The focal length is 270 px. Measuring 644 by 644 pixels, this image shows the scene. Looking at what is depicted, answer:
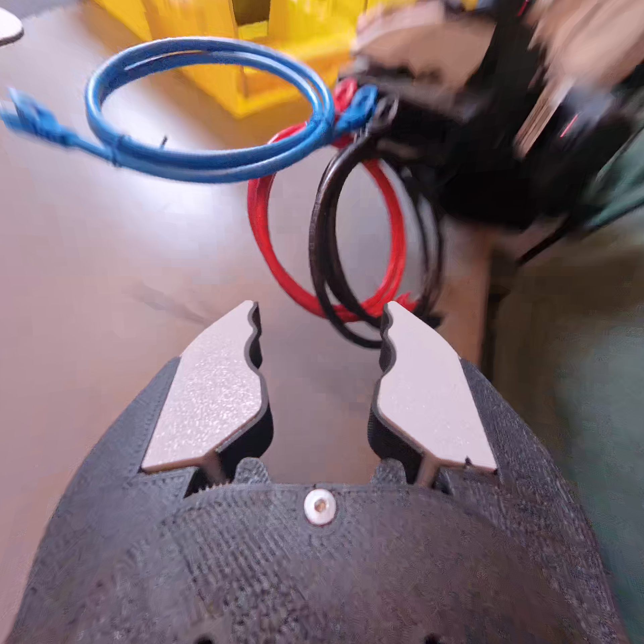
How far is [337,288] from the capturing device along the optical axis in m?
0.140

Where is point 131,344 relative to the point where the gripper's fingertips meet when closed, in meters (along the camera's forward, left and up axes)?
(0.032, 0.124, -0.024)

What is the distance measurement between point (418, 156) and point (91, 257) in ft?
0.767

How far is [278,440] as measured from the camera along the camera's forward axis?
0.175 metres

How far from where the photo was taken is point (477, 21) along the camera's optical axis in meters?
0.166

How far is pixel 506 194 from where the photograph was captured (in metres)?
0.318

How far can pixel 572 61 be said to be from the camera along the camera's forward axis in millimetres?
206

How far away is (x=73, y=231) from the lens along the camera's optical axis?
0.650 ft

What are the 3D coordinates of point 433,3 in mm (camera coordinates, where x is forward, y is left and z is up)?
(164, -67, 193)

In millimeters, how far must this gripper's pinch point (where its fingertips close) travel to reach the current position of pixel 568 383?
186

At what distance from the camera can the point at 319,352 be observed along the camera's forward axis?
0.688ft

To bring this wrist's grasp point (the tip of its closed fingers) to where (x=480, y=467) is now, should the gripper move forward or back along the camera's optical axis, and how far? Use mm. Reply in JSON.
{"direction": "back", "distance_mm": 84}

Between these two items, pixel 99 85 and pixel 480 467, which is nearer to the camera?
pixel 480 467

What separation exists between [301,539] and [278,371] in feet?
0.497

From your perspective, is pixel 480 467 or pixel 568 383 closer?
pixel 480 467

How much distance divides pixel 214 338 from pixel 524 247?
0.405 metres

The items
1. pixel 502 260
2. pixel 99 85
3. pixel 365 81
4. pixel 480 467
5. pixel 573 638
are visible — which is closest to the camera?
pixel 573 638

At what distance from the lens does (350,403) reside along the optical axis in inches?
7.83

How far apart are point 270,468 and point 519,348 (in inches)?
8.80

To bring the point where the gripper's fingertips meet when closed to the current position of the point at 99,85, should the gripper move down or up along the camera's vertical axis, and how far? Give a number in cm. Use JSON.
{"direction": "up", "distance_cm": 10.7}

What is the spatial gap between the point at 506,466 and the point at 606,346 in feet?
0.637

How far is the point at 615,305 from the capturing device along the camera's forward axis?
191 millimetres

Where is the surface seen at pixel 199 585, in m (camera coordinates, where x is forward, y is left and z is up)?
(0.041, 0.019, -0.040)

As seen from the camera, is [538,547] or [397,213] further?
[397,213]

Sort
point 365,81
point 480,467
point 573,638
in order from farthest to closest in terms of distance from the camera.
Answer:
point 365,81
point 480,467
point 573,638

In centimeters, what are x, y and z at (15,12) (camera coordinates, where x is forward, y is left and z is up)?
(28.0, 31.8, 32.1)

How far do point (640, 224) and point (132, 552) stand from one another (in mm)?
330
